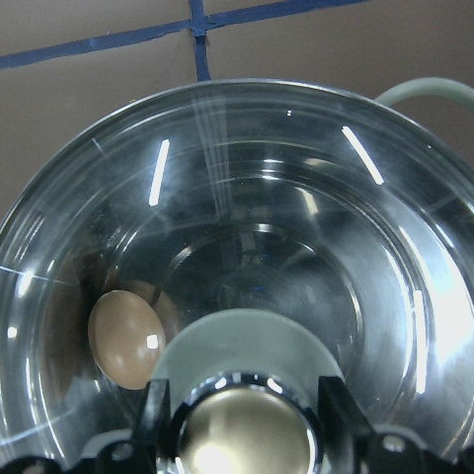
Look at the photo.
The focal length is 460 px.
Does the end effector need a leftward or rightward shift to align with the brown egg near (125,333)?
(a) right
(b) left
b
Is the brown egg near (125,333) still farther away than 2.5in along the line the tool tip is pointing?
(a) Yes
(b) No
a
